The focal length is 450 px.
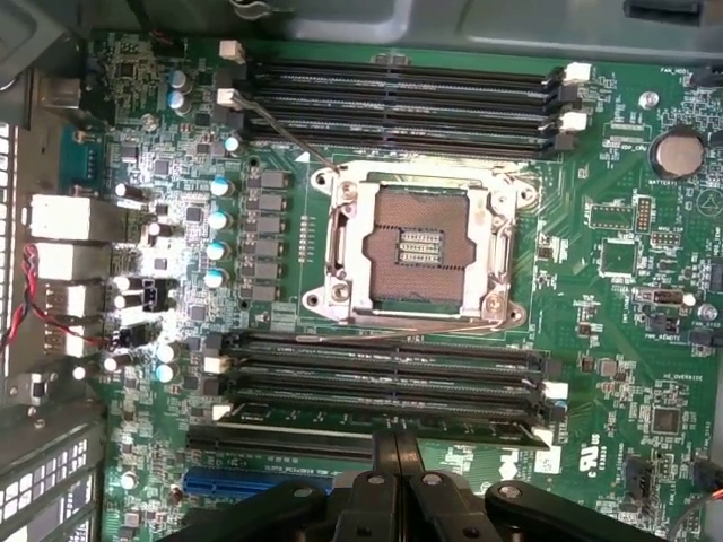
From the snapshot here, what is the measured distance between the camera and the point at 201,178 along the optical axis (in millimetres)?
208

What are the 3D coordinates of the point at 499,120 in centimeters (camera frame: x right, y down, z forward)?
(6.3, -7.0, 20.0)

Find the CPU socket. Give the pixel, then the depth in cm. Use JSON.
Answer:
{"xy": [417, 252], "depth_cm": 20.6}

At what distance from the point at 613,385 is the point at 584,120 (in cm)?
12.1

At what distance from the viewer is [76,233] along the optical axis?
18.0 centimetres

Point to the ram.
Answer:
(384, 425)

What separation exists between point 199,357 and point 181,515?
7.8 centimetres

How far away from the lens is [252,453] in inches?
8.31

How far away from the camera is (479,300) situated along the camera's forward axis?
0.658ft

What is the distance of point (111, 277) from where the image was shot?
0.691ft

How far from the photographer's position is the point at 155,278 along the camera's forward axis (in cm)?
20.5

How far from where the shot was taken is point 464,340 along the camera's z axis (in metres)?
0.206

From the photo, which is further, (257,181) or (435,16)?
(257,181)

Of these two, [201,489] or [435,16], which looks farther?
[201,489]

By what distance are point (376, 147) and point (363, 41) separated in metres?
0.049

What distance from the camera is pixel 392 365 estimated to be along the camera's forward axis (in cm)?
20.6

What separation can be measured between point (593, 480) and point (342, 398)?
0.409 feet

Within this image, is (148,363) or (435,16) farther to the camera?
(148,363)

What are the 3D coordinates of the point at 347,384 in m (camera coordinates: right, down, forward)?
(-0.006, 0.051, 0.208)
